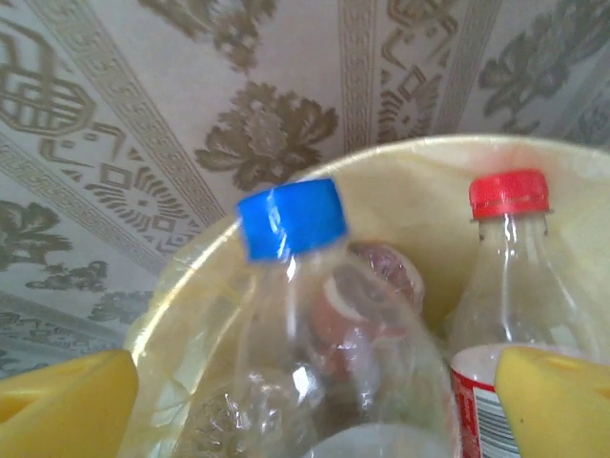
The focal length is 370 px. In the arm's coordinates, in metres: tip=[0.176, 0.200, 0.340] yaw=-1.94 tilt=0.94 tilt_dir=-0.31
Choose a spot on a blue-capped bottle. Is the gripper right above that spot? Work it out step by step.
Blue-capped bottle: at (341, 376)
Going straight down, the gripper lands at: (321, 377)
Error right in the image ≈ 0.006 m
Error up in the image ≈ 0.001 m
Image right, in the arm's axes = (cos(yaw), sin(yaw)) = (cos(-1.94), sin(-1.94)) = (-0.361, -0.933)
Image up, in the arm's axes = (-sin(yaw), cos(yaw)) = (0.933, -0.361)
Move = error right · image right + error up · image up = 0.006 · (-0.361, -0.933) + 0.001 · (0.933, -0.361) = (-0.001, -0.006) m
Goal = tip + move = (0.176, 0.200) + (-0.001, -0.006) = (0.175, 0.194) m
Distance to move = √((-0.001)² + (-0.006)²) = 0.006 m
Lined up (within 0.02 m)? 0.006 < 0.02, so yes
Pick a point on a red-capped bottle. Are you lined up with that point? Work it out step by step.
Red-capped bottle: at (516, 302)
Going straight down, the gripper lands at: (321, 377)
Error right in the image ≈ 0.076 m
Error up in the image ≈ 0.030 m
Image right, in the arm's axes = (cos(yaw), sin(yaw)) = (cos(-1.94), sin(-1.94)) = (-0.361, -0.933)
Image up, in the arm's axes = (-sin(yaw), cos(yaw)) = (0.933, -0.361)
Move = error right · image right + error up · image up = 0.076 · (-0.361, -0.933) + 0.030 · (0.933, -0.361) = (0.001, -0.082) m
Goal = tip + move = (0.176, 0.200) + (0.001, -0.082) = (0.177, 0.118) m
Distance to move = √(0.001² + (-0.082)²) = 0.082 m
Lined up (within 0.02 m)? 0.082 ≥ 0.02, so no
